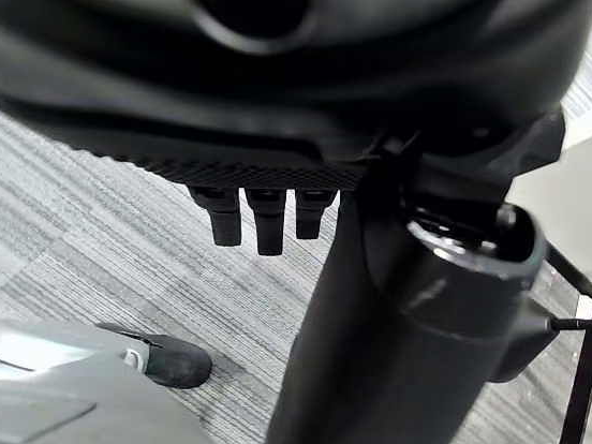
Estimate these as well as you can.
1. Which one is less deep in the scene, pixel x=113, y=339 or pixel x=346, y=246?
pixel x=346, y=246
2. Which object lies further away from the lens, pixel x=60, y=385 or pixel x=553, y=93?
pixel x=60, y=385
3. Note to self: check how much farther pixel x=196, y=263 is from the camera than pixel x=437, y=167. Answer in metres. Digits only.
0.535
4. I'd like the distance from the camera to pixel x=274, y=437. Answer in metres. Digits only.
0.101
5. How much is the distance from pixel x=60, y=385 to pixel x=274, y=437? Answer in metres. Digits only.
0.131
